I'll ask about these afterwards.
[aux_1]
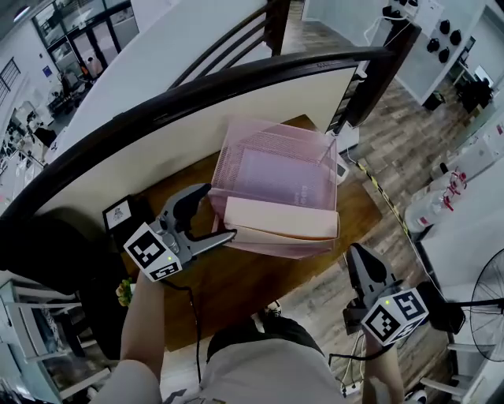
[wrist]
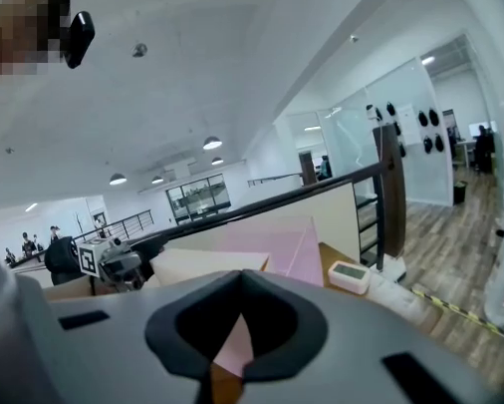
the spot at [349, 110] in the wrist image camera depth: 9.0 ft.
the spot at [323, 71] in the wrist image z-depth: 8.7 ft.
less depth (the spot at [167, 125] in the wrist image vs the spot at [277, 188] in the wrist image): The spot at [277, 188] in the wrist image.
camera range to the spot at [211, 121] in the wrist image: 14.2 ft.
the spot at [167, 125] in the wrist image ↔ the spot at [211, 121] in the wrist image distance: 4.5 ft.
